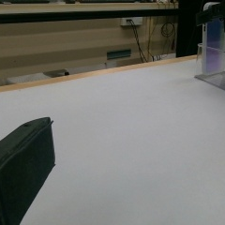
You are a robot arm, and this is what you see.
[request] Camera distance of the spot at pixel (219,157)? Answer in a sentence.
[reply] The camera is separated from the spot at pixel (219,157) by 22.3 cm.
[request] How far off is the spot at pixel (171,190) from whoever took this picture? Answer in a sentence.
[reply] The range from the camera to the spot at pixel (171,190) is 18.9 cm.
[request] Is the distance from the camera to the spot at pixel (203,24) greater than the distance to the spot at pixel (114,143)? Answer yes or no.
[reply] yes
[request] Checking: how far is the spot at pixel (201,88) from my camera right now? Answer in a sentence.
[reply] The spot at pixel (201,88) has a depth from the camera of 39.8 cm.
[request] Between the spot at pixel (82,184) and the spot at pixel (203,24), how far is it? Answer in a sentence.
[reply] The distance of the spot at pixel (203,24) from the spot at pixel (82,184) is about 40.0 cm.
